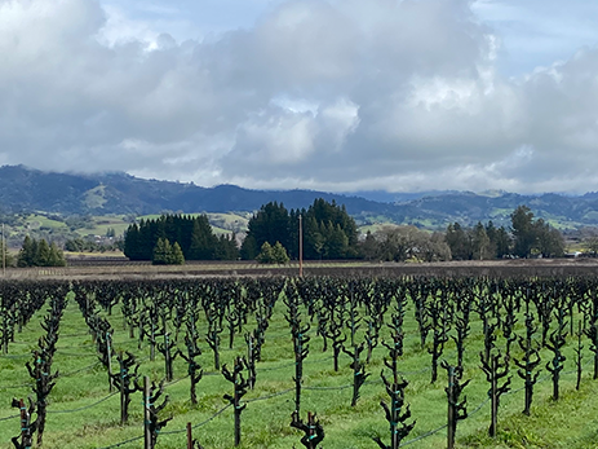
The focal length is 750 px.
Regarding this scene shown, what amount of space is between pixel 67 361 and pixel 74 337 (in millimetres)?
8104

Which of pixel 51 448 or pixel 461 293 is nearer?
pixel 51 448

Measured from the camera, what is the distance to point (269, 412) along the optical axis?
20.4 meters

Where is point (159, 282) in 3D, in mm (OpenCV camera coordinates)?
(-12517, 5247, 67726)

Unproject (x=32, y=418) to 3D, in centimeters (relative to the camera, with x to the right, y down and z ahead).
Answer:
(-651, 475, 1850)

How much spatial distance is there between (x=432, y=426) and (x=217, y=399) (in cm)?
670

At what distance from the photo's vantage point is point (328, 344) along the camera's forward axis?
3516 cm

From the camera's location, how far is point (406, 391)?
22414mm

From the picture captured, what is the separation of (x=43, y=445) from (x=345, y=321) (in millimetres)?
21911

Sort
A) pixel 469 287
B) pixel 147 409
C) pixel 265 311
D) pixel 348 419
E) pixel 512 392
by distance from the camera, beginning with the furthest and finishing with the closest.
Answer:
pixel 469 287, pixel 265 311, pixel 512 392, pixel 348 419, pixel 147 409

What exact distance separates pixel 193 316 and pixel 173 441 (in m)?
19.2

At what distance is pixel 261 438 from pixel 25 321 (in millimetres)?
28182

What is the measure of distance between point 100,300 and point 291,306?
1951 centimetres

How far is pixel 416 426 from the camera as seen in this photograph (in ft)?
59.2

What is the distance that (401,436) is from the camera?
44.8 feet

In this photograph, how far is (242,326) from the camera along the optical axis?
41.8 metres

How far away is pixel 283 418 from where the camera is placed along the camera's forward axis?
771 inches

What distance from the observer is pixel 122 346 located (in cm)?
3597

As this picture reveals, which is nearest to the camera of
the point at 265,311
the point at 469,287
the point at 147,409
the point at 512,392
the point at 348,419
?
the point at 147,409

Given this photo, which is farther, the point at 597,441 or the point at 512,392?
the point at 512,392

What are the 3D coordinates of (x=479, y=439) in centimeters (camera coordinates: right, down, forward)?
(402, 477, 1672)

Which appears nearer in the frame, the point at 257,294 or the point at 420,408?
the point at 420,408

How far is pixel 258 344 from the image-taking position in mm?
27126
